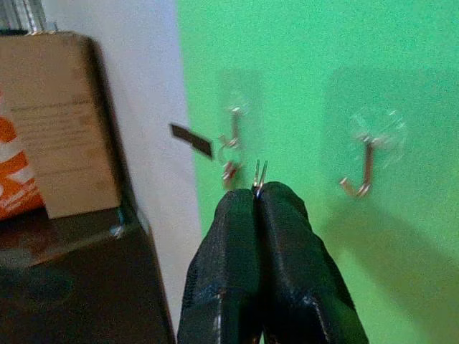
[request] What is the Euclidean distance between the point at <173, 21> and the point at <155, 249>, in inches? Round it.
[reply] About 20 in.
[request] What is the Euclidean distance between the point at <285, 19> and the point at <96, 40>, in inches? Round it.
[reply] About 23 in.
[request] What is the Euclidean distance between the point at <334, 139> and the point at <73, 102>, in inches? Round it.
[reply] About 24 in.
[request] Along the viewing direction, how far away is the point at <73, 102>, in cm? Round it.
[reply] About 60 cm.
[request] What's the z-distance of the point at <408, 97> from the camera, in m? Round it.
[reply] About 0.09 m.
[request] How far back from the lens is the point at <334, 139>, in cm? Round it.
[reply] About 13 cm.
